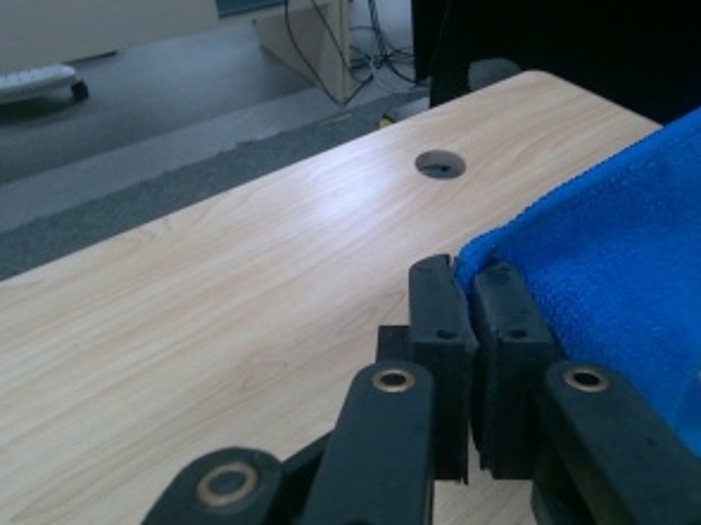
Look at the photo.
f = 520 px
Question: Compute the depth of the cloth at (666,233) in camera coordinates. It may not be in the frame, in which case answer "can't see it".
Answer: 13.4 cm

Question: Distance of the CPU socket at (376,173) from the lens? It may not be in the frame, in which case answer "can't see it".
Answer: can't see it

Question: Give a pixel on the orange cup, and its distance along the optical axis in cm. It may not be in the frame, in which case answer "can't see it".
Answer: can't see it

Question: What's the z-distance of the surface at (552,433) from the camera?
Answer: 6.5 cm

